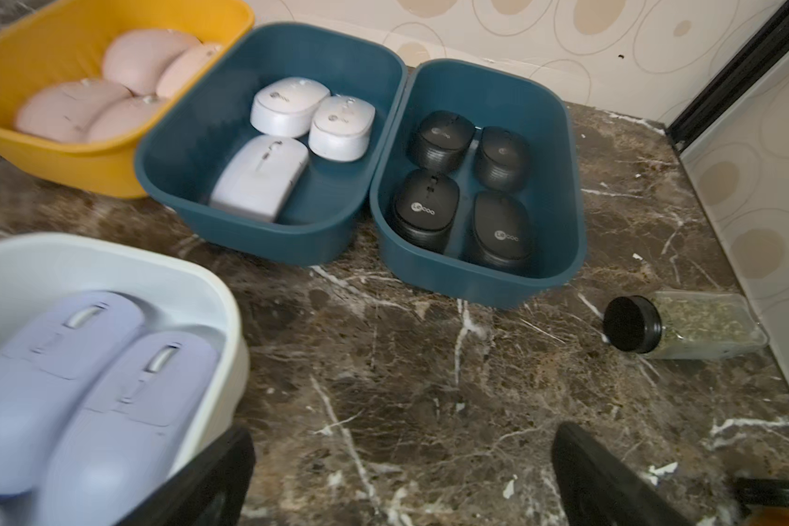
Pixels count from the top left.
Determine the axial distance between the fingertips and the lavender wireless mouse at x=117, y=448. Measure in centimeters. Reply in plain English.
The gripper's remaining advance to be level with the lavender wireless mouse at x=117, y=448 is 4 centimeters.
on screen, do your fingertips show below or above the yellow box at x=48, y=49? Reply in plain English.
The fingertips appear below the yellow box at x=48, y=49 in the image.
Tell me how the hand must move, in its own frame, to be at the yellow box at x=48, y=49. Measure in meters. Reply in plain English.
Using the gripper's own axes, the move from the fingertips to the yellow box at x=48, y=49 is 0.33 meters left, 0.12 meters up and 0.27 meters forward.
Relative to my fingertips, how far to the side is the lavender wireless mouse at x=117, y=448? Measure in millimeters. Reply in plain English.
With respect to the gripper tips, the lateral displacement of the lavender wireless mouse at x=117, y=448 is 147 millimeters left.
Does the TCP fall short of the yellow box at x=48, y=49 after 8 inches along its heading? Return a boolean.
True
